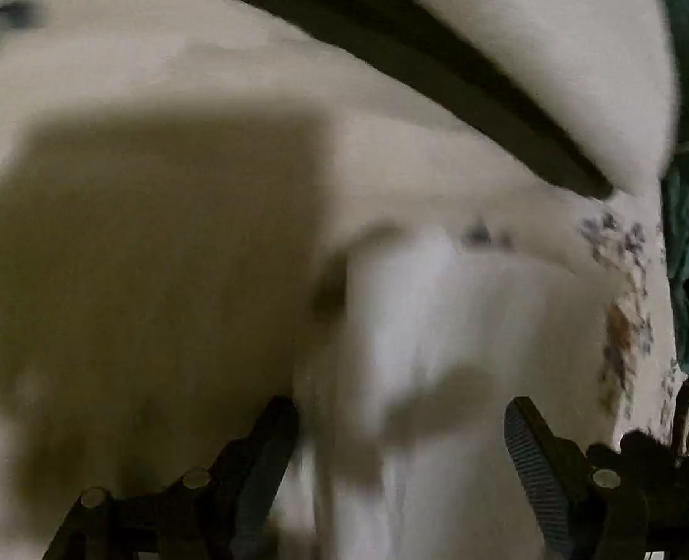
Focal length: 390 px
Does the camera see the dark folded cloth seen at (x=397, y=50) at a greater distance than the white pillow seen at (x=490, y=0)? yep
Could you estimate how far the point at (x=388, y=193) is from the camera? 16.3 cm
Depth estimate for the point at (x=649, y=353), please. 34.5 cm
